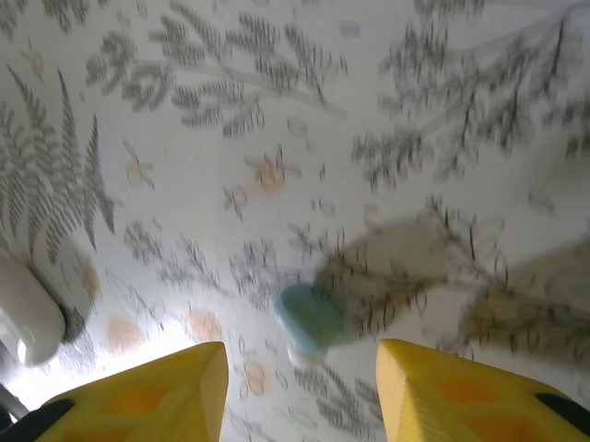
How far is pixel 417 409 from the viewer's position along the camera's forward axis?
6.4 cm

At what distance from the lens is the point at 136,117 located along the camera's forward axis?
13.2 centimetres

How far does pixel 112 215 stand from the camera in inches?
6.06

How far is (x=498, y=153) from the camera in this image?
7.7 cm

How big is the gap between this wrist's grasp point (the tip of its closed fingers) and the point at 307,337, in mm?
9

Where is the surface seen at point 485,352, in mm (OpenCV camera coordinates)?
(46, 32, 88)

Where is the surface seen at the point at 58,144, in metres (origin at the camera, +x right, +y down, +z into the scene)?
(-0.109, -0.035, 0.163)

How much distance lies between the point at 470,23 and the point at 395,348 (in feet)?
0.24

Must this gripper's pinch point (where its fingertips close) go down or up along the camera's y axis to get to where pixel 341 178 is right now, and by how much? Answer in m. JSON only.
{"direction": "up", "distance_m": 0.047}

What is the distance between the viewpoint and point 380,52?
85mm

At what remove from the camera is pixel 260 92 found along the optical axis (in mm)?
103

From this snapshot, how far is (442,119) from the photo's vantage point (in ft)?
0.27

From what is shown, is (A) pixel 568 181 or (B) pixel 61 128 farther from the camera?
(B) pixel 61 128

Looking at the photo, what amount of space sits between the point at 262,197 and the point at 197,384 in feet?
0.19

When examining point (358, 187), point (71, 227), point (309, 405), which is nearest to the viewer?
point (358, 187)

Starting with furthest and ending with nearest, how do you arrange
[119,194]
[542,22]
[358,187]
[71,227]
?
[71,227], [119,194], [358,187], [542,22]

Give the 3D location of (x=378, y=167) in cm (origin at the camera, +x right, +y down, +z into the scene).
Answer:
(2.0, -1.4, 9.1)

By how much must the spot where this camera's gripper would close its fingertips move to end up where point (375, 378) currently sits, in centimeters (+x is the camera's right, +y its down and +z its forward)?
(2.2, 1.1, 1.2)

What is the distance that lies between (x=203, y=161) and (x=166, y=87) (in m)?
0.03

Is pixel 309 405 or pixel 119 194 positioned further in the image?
pixel 119 194

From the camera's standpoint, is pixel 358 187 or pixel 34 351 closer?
pixel 358 187

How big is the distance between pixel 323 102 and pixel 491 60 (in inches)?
1.56

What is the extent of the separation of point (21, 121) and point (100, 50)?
0.247ft

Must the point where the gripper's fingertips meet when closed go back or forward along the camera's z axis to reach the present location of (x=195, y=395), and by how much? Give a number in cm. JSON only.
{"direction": "back", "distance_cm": 2.6}

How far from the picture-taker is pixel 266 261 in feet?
0.38

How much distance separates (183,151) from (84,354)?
14.6 cm

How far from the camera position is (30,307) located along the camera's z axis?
188mm
